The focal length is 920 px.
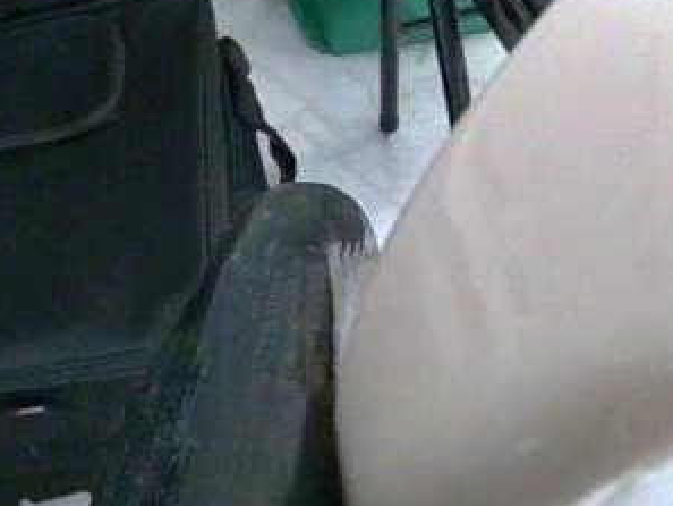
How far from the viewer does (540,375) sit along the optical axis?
0.217 feet

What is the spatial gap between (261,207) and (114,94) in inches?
30.74

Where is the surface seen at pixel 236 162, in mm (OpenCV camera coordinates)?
(-89, -82, 810)

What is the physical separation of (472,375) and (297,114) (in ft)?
3.514

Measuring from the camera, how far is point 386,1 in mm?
877

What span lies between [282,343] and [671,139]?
0.102 ft

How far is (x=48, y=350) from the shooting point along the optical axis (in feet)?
2.150

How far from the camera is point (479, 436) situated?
0.216ft

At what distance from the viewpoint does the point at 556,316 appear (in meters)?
0.067

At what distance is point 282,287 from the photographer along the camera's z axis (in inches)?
2.82

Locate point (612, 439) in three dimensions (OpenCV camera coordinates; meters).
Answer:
(0.020, 0.013, 0.066)

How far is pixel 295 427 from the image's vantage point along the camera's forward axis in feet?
0.210

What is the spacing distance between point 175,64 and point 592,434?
2.692 ft

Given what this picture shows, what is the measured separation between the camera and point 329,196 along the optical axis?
0.091 m

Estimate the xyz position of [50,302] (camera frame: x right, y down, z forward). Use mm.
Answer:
(-214, 37, 682)

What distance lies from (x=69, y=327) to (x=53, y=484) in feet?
0.684

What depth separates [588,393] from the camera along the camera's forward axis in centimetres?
6.5
